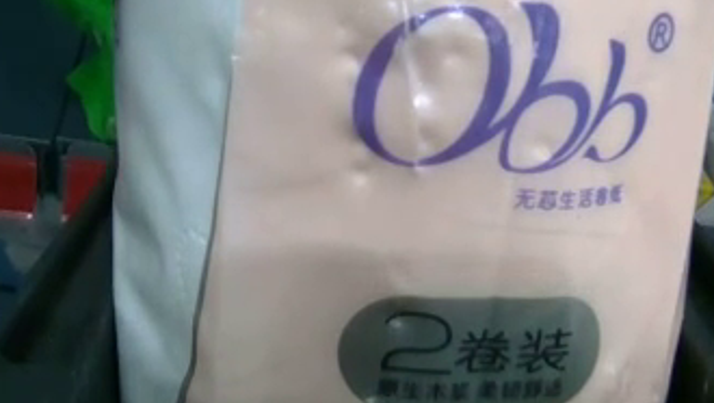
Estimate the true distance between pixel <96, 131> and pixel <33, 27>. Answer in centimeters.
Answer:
10.9 centimeters
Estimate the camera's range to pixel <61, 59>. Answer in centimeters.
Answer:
42.5 centimeters
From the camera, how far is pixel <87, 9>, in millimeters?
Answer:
304 millimeters
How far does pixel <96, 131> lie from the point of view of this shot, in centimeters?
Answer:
38.3 centimeters
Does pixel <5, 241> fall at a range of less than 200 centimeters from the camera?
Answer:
yes
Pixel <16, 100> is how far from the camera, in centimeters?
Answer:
39.3 centimeters
